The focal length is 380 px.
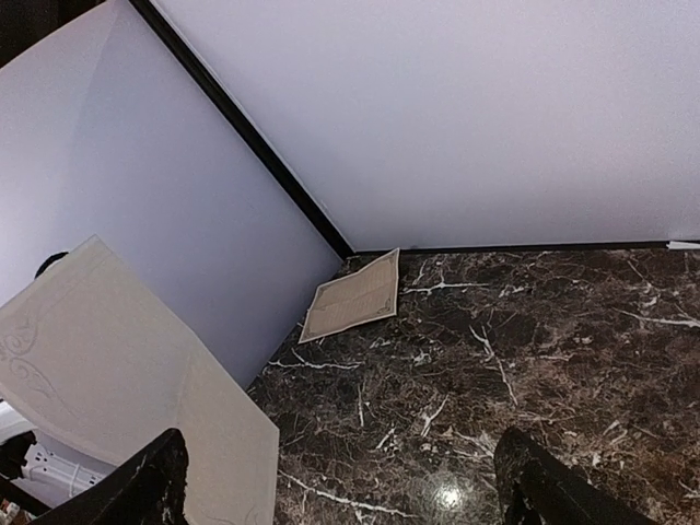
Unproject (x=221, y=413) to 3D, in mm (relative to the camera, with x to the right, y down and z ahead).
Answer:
(-73, 93, 211)

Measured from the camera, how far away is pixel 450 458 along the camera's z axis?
16.40 inches

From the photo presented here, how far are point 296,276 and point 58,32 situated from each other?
33.94 inches

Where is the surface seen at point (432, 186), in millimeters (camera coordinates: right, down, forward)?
(175, -145, 683)

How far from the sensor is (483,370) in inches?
19.24

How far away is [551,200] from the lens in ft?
1.755

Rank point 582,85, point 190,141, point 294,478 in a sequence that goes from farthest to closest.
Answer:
point 190,141, point 294,478, point 582,85

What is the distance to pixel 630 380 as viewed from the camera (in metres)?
0.331

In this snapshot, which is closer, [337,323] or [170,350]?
[170,350]

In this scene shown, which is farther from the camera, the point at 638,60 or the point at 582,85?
the point at 582,85

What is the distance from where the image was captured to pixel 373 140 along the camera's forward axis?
2.258 ft

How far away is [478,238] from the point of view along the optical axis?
705 millimetres

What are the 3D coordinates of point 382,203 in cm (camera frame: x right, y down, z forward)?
(9.3, -13.1, 81.5)

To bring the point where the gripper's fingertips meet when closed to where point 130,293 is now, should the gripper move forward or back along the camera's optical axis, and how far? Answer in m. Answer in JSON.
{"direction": "forward", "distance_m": 0.105}

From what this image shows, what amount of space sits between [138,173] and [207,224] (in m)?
0.199

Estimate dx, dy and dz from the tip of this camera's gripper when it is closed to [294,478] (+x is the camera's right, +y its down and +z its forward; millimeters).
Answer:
(-73, 295, 441)

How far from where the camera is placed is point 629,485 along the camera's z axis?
0.253m

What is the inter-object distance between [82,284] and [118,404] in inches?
2.71

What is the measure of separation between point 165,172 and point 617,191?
86.2cm

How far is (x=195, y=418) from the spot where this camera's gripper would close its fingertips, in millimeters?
129

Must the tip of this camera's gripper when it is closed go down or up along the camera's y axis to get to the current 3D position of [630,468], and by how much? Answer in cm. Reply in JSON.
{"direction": "down", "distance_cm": 15.9}

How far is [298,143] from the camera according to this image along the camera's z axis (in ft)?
2.721

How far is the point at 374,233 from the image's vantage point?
920 mm

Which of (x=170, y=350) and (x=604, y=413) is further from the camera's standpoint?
(x=604, y=413)

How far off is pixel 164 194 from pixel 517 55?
725 millimetres

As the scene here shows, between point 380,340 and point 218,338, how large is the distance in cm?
38.6

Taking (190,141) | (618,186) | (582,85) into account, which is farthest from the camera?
(190,141)
